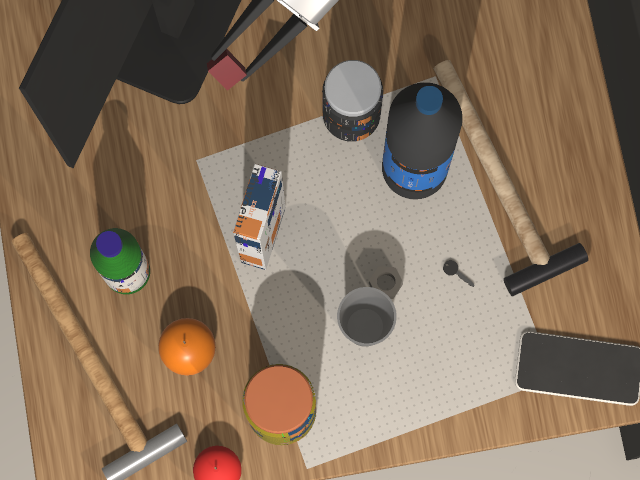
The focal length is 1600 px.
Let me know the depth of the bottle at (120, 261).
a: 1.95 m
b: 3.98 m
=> a
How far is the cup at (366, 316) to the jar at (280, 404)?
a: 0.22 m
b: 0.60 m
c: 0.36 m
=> a
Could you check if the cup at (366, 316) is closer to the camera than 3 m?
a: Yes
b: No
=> a
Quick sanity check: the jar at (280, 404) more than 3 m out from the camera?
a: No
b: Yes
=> a
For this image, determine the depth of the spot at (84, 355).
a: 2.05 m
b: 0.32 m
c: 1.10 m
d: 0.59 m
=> a
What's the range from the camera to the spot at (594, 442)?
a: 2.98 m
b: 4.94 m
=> a
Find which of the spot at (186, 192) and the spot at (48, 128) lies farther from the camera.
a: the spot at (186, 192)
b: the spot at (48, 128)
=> a
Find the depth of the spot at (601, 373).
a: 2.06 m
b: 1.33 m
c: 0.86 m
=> a
